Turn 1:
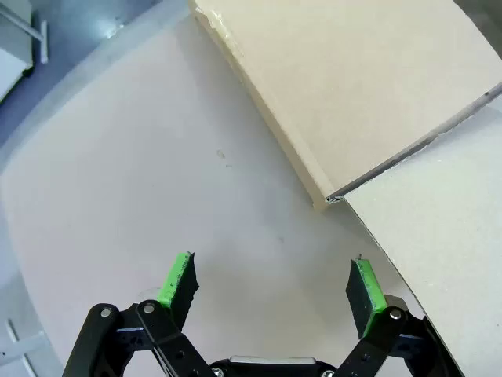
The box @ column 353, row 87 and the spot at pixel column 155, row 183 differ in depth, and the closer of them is the box @ column 353, row 87.
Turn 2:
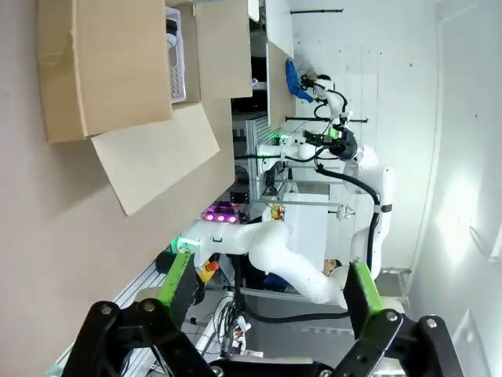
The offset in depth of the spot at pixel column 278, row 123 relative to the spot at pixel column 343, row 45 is -42.5 in.
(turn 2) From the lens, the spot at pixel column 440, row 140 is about 121.3 in away.
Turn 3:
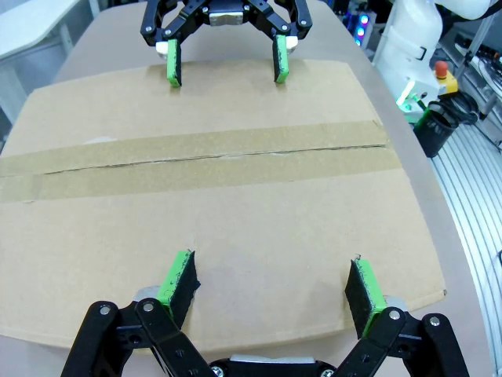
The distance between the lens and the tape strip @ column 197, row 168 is 7.5 in.
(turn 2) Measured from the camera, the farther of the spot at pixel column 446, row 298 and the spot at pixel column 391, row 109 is the spot at pixel column 391, row 109.
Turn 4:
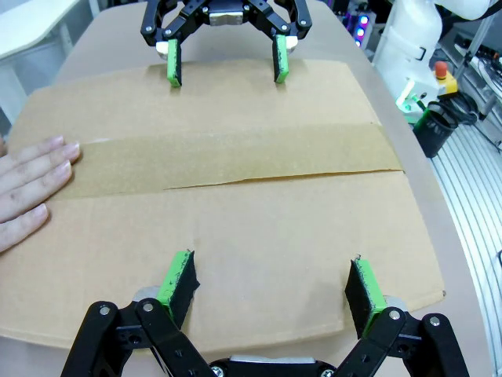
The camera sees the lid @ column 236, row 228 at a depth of 6.7 in.
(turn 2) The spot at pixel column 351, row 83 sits 125.5 in from the camera.
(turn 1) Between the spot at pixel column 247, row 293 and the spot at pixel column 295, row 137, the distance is 6.1 in.
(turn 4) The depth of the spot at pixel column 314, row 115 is 8.7 in.
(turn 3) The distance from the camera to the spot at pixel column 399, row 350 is 3.3 in.
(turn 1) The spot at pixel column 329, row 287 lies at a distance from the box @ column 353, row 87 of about 6.6 in.
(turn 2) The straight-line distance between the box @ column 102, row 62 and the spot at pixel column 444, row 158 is 146.1 in.
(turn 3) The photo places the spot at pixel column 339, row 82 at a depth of 9.8 in.
